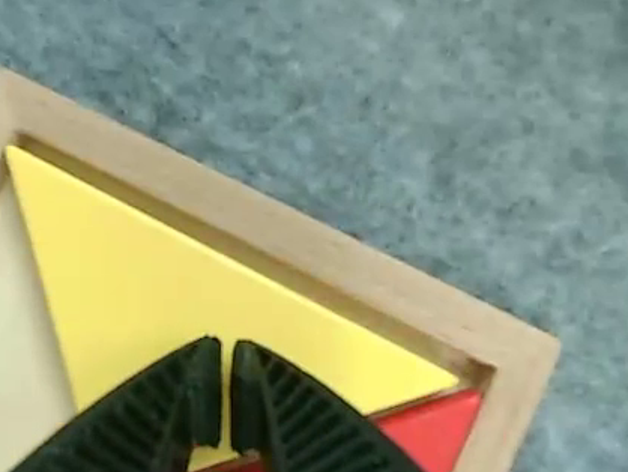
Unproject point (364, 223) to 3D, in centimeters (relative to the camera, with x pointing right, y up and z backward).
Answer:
(1.0, 0.3, -13.9)

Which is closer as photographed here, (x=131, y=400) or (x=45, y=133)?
(x=131, y=400)

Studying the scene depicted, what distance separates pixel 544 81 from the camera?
0.145m

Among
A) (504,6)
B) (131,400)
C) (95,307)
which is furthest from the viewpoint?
(504,6)

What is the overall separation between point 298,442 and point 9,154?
0.256 ft

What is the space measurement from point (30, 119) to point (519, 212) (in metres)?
0.099

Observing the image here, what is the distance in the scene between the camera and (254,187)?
0.452ft

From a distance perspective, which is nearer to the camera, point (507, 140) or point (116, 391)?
point (116, 391)

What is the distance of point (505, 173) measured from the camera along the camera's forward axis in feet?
0.467

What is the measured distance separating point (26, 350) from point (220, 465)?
0.145ft

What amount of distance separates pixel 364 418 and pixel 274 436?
0.53 inches

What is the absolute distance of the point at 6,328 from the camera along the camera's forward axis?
130mm

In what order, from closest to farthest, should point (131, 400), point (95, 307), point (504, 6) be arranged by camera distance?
point (131, 400), point (95, 307), point (504, 6)

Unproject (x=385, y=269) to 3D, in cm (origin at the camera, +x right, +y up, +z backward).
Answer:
(1.3, -0.6, -12.9)

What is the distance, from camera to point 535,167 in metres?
0.143

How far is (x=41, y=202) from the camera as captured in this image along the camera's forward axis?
0.126 metres

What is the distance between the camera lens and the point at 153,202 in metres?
0.129

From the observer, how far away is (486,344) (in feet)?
0.425

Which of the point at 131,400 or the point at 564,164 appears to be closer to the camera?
the point at 131,400

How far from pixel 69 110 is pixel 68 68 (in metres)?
0.015

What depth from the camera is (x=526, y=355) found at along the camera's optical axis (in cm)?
13.0

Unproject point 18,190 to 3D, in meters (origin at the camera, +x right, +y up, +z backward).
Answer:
(-0.056, 0.009, -0.126)
